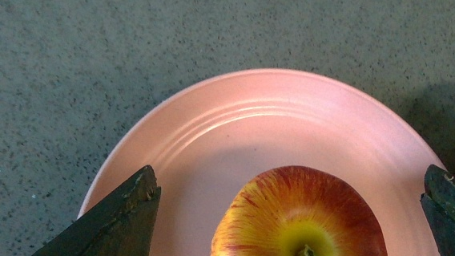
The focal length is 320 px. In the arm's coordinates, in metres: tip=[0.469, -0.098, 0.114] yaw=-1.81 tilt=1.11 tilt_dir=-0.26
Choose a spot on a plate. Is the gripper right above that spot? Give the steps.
Plate: at (240, 123)
Going straight down, the gripper lands at: (273, 196)
Error right in the picture ≈ -0.014 m
Error up in the picture ≈ 0.065 m
Picture right, in the arm's axes = (cos(yaw), sin(yaw)) = (cos(-1.81), sin(-1.81)) = (-0.237, -0.972)
Picture up, in the arm's axes = (-sin(yaw), cos(yaw)) = (0.972, -0.237)
Move = error right * picture right + error up * picture up = -0.014 * (-0.237, -0.972) + 0.065 * (0.972, -0.237) = (0.066, -0.002) m
Goal = tip + move = (0.469, -0.098) + (0.066, -0.002) = (0.535, -0.100) m
Length of the move = sqrt(0.066^2 + (-0.002)^2) = 0.066 m
Lined up (within 0.02 m)? 0.066 >= 0.02, so no
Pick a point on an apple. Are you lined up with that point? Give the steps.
Apple: at (300, 233)
Going straight down, the gripper lands at: (273, 196)
Error right in the picture ≈ 0.010 m
Error up in the picture ≈ -0.013 m
Picture right, in the arm's axes = (cos(yaw), sin(yaw)) = (cos(-1.81), sin(-1.81)) = (-0.237, -0.972)
Picture up, in the arm's axes = (-sin(yaw), cos(yaw)) = (0.972, -0.237)
Move = error right * picture right + error up * picture up = 0.010 * (-0.237, -0.972) + (-0.013) * (0.972, -0.237) = (-0.015, -0.007) m
Goal = tip + move = (0.469, -0.098) + (-0.015, -0.007) = (0.454, -0.105) m
Length of the move = sqrt((-0.015)^2 + (-0.007)^2) = 0.017 m
Lined up (within 0.02 m)? 0.017 < 0.02, so yes
